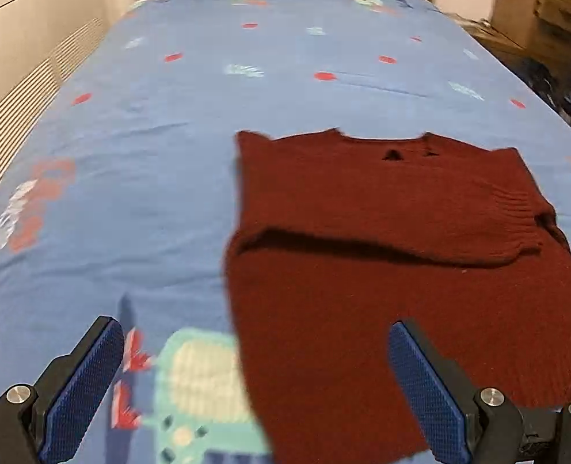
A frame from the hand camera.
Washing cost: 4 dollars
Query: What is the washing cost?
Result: The washing cost is 4 dollars.
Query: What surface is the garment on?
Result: A blue printed sheet
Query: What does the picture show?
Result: A dark red garment, partly folded over, lies on a blue printed sheet in front of a gripper with two blue-padded fingers.
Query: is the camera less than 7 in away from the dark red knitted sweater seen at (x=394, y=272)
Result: no
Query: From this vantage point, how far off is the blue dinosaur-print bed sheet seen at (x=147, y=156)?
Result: The estimated depth of the blue dinosaur-print bed sheet seen at (x=147, y=156) from the camera is 23.9 in.
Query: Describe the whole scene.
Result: A dark red piece of clothing is spread on a blue sheet printed with red, white and pale green shapes, with its far part folded over. Two black gripper fingers with blue pads reach in from the bottom of the view. Some brown wooden furniture is partly visible at the top right.
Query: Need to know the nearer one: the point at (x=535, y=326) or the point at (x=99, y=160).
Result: Of the point at (x=99, y=160) and the point at (x=535, y=326), the one nearer the lens is the point at (x=535, y=326).
